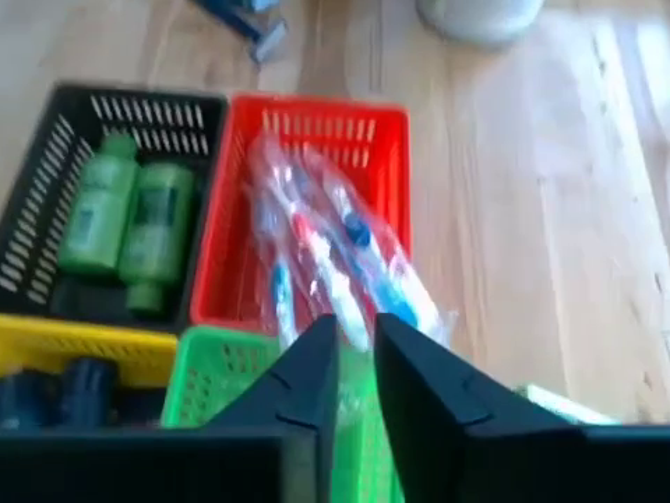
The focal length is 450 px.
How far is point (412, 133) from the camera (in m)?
0.355
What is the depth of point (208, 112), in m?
0.298
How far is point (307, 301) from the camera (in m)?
0.232
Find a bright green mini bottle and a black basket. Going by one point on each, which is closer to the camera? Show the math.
Bright green mini bottle: pixel (97, 222), depth ≈ 27.7 cm
Black basket: pixel (172, 120), depth ≈ 30.6 cm
Depths: 27.7 < 30.6
Answer: bright green mini bottle
